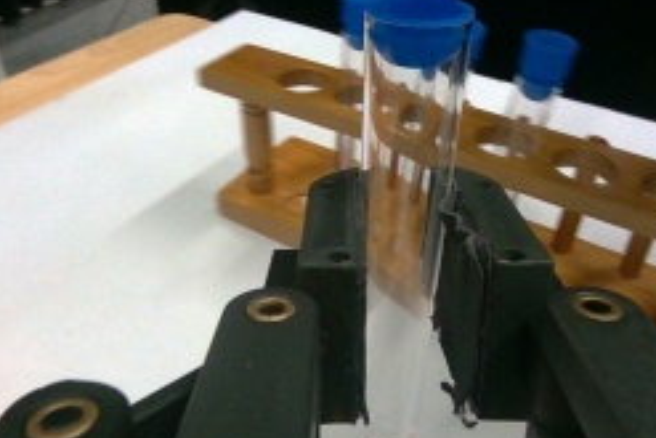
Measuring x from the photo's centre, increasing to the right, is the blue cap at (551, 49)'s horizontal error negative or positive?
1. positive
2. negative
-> 1
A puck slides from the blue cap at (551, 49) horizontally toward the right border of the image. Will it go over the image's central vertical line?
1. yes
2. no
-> 2
